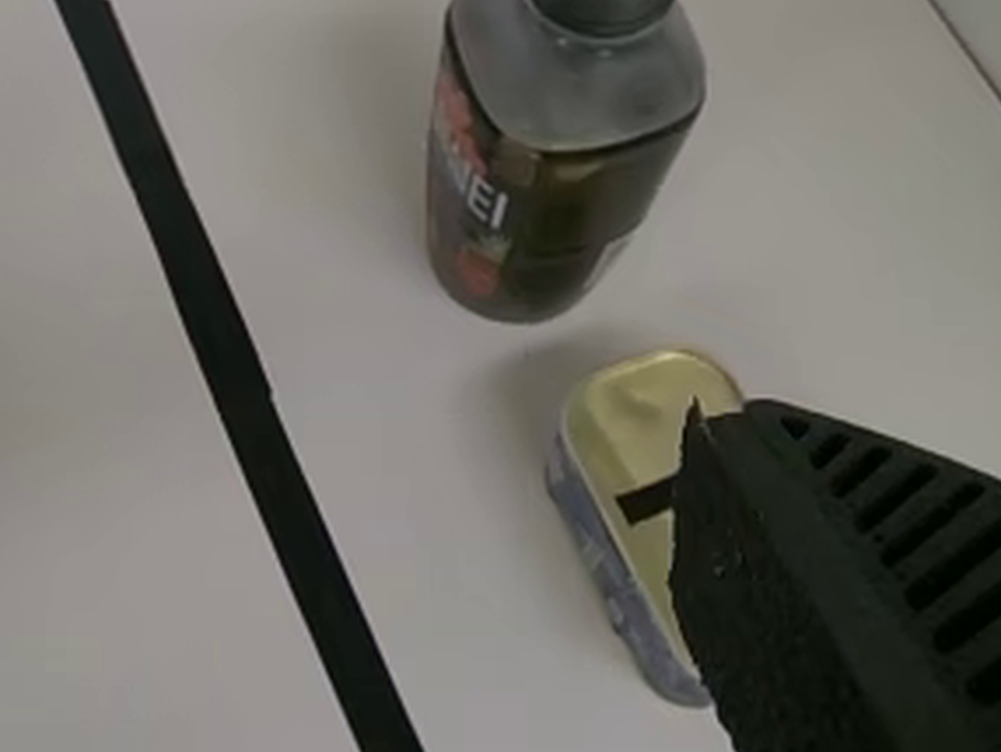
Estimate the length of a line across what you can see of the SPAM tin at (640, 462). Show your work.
True size ≈ 8.8 cm
Edge pixels: (622, 637), (652, 352)
Size in the image = √((652 − 622)² + (637 − 352)²) = 287 px
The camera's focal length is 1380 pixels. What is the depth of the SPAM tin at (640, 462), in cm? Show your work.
Distance = focal length × true size ÷ size in the image = 1380 × 8.8 ÷ 287 = 42.3 cm
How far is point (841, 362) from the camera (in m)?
0.47
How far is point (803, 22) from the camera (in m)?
0.53
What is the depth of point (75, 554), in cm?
44.1
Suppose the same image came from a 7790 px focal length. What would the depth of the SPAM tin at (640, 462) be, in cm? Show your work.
Distance = focal length × true size ÷ size in the image = 7790 × 8.8 ÷ 287 = 238.9 cm
